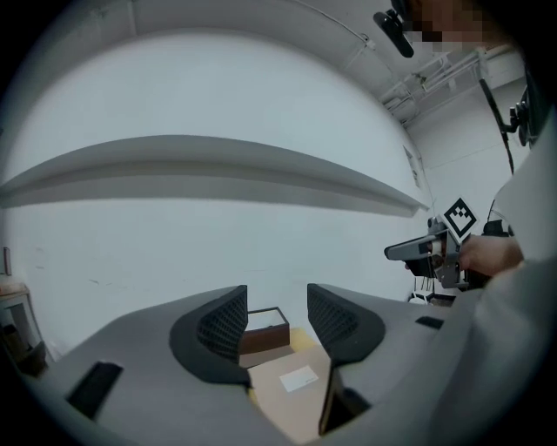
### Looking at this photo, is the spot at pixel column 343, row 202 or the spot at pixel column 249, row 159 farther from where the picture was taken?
the spot at pixel column 343, row 202

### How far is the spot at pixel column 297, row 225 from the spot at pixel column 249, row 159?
34.2 cm

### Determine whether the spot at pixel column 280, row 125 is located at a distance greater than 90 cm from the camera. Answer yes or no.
no

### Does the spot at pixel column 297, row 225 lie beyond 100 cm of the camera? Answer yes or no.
no

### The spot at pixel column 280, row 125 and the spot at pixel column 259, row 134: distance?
10.6 cm

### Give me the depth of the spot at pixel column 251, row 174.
53.3 cm

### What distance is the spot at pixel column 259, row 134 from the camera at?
39.0 cm

